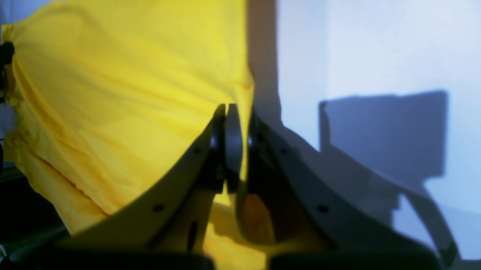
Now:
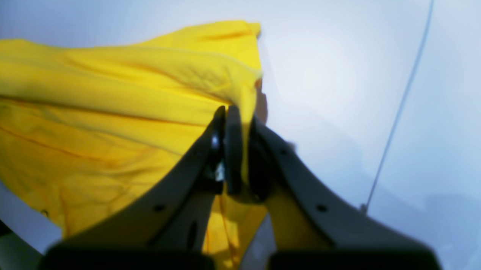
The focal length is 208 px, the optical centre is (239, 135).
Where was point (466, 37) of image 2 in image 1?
out of view
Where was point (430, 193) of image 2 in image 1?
out of view
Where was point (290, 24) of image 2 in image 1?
out of view
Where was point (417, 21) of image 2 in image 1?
out of view
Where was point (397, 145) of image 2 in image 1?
out of view
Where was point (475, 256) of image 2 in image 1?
out of view
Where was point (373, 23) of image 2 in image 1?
out of view
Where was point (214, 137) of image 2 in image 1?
on the gripper
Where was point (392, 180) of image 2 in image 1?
out of view
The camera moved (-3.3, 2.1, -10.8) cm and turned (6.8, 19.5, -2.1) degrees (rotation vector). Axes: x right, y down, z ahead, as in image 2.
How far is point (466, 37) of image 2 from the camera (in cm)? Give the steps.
Same point in image 1: out of view, so can't triangulate
Depth: about 16.3 cm
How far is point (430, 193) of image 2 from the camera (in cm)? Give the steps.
Same point in image 1: out of view, so can't triangulate
Depth: about 18.2 cm
